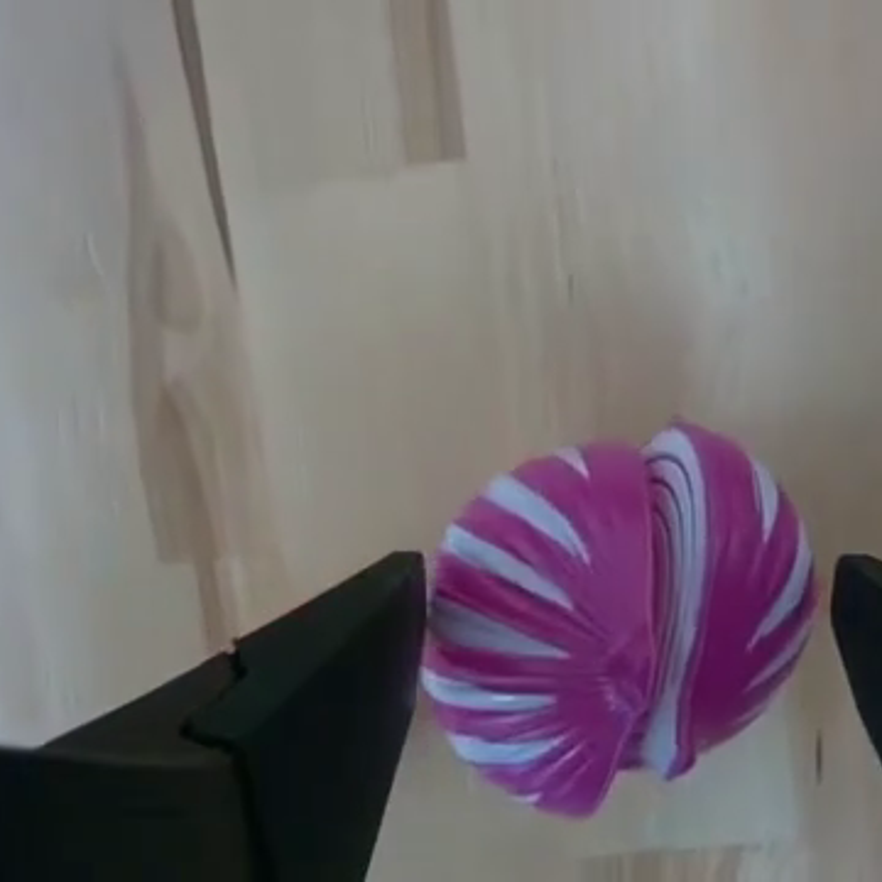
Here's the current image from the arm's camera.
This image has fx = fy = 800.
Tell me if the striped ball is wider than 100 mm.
No.
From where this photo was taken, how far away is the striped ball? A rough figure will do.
Roughly 96 mm.
